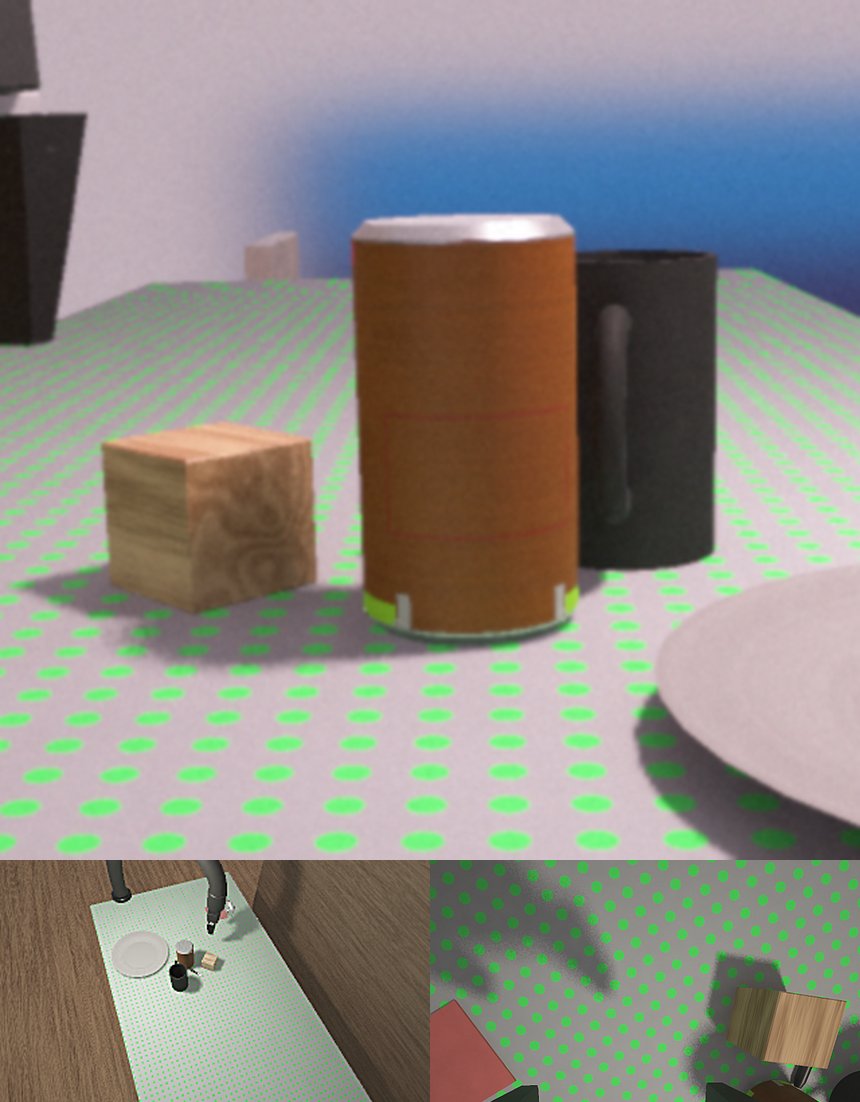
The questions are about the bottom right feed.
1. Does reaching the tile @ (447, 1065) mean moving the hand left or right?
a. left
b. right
a
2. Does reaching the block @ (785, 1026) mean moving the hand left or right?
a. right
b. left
a
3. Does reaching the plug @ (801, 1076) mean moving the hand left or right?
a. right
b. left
a
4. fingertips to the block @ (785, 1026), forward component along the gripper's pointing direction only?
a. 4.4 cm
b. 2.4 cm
a
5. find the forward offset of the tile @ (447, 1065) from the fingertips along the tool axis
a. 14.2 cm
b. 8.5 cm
b
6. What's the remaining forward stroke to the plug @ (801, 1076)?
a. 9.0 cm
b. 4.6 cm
a
